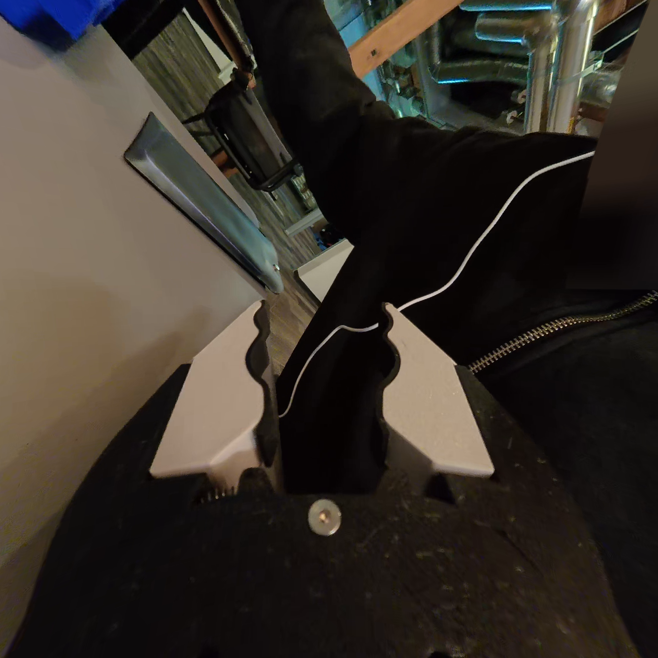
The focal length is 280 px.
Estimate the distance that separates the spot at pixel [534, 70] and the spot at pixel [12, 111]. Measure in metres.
3.00 m
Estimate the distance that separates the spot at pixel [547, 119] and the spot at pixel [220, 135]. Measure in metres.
2.50 m
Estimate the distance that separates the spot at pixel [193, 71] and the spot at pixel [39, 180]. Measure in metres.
4.84 m
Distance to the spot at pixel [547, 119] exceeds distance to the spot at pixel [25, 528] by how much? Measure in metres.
2.11 m
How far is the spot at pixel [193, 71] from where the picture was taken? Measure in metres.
3.47 m
